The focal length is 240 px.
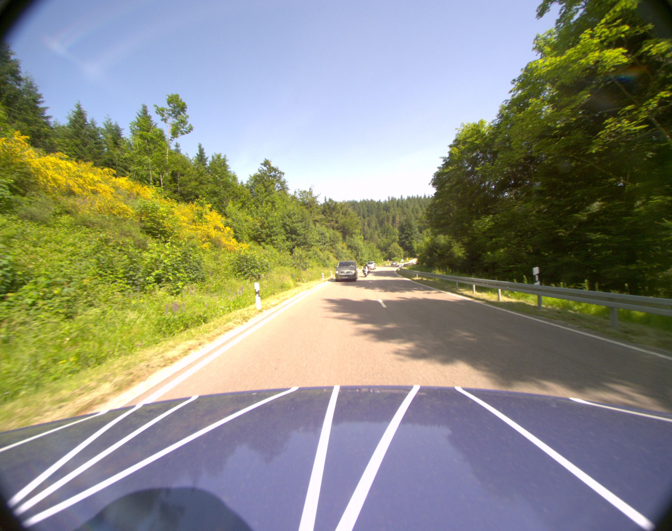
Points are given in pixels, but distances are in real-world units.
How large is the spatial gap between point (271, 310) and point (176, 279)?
18.5ft

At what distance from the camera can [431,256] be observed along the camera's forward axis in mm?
40638

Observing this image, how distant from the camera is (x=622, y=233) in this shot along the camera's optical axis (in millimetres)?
9268

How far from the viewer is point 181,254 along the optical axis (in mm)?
11688

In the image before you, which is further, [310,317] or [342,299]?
[342,299]

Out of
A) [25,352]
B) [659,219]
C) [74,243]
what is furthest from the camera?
[74,243]

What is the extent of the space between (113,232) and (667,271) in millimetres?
24267

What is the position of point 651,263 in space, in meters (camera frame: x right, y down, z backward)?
(12.80, -0.21, -9.62)

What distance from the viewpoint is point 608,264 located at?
33.5 feet

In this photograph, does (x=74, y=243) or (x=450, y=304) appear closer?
(x=450, y=304)

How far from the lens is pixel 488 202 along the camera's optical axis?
77.4ft

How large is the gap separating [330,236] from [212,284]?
4667 centimetres

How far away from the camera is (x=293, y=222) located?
1548 inches

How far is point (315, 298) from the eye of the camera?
39.1ft

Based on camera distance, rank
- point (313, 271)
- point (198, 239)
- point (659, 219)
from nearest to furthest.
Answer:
point (659, 219), point (198, 239), point (313, 271)

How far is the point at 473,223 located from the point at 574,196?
1573 cm

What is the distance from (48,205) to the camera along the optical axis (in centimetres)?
1075

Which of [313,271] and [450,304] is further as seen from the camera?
[313,271]

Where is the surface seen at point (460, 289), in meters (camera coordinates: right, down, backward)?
(7.88, 1.36, -15.05)

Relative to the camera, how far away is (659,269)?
1020cm

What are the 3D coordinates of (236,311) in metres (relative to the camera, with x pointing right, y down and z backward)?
(-4.09, 1.74, -9.58)

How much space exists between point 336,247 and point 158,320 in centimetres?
5157

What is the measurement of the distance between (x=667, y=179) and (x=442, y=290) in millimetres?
9318
